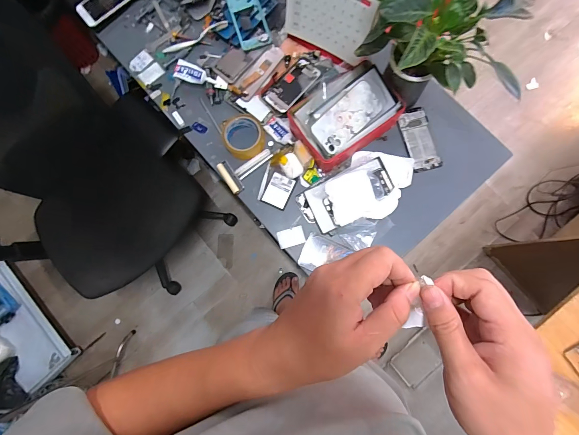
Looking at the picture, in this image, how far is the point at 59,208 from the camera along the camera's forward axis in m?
1.07

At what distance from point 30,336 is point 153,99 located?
3.991ft

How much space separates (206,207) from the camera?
1.48m

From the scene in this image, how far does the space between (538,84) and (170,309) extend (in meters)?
2.05

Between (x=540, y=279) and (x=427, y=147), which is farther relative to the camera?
(x=540, y=279)

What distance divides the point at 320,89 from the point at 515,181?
49.51 inches

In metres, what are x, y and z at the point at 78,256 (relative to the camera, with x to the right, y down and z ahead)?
(-0.706, 0.131, 1.038)

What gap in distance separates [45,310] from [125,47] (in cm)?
117.5

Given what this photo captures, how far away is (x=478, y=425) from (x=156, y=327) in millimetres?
1431

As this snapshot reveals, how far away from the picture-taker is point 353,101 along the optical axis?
656 millimetres

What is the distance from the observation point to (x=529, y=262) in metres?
1.15

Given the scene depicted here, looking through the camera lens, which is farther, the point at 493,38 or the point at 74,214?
the point at 493,38

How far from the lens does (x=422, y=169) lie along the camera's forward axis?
725 millimetres

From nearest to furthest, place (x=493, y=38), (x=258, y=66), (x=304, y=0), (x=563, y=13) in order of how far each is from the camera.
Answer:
(x=304, y=0) → (x=258, y=66) → (x=493, y=38) → (x=563, y=13)

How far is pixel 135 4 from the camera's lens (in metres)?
0.81

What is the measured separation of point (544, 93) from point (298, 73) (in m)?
1.48

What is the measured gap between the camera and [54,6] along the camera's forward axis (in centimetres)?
129.8

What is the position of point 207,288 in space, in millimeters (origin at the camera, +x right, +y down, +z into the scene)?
(-369, 318, 1402)

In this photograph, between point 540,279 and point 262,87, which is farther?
point 540,279

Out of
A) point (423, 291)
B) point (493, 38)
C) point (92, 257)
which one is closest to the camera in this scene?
point (423, 291)

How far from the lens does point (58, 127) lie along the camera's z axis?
1031 mm

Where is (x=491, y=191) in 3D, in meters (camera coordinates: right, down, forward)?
(0.894, -0.115, 1.374)

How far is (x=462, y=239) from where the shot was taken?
138.1cm
